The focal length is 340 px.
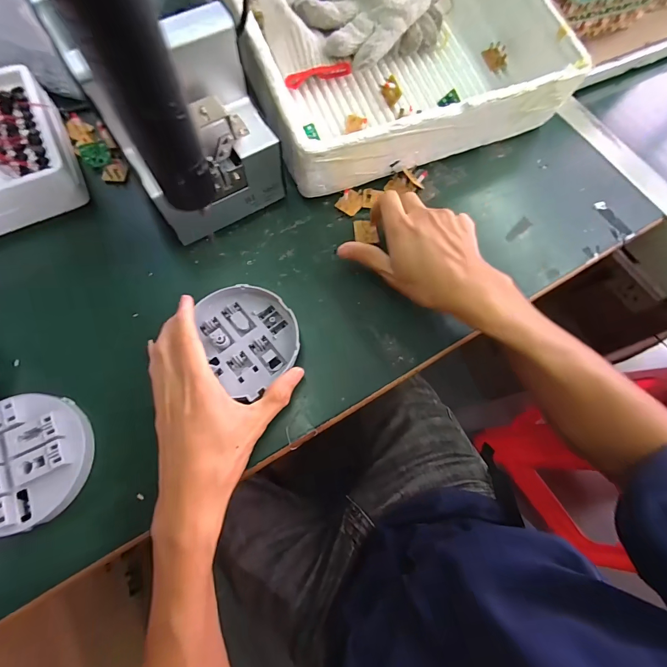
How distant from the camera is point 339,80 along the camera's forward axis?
1.328 ft

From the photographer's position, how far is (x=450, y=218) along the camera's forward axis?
1.009ft

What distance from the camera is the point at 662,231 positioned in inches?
15.90

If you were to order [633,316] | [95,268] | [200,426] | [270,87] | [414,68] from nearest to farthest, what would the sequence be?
[200,426], [270,87], [95,268], [414,68], [633,316]

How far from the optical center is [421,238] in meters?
0.294

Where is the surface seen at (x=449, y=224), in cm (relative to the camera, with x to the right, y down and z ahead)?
(10.2, -9.6, 30.4)

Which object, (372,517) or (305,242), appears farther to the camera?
(372,517)

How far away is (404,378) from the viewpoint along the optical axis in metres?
0.327

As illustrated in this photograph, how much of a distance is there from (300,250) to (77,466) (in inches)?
10.75

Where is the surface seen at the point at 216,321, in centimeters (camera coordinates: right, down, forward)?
(-11.0, -1.2, 32.4)

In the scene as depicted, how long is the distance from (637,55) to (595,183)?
0.208m

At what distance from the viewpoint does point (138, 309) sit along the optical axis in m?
0.341

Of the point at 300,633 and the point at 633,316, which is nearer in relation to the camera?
the point at 300,633

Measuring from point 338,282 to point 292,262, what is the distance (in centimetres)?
5.3

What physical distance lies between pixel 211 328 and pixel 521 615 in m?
0.332

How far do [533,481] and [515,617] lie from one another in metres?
0.773

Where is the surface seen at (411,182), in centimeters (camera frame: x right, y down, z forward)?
(8.7, -16.8, 38.3)

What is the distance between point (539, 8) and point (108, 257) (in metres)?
0.544

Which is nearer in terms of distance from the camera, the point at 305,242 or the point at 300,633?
the point at 305,242

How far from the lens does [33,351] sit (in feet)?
1.078

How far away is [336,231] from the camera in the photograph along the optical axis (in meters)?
0.372

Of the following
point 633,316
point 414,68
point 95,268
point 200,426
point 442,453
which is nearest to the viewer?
point 200,426

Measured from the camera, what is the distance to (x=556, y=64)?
376 millimetres
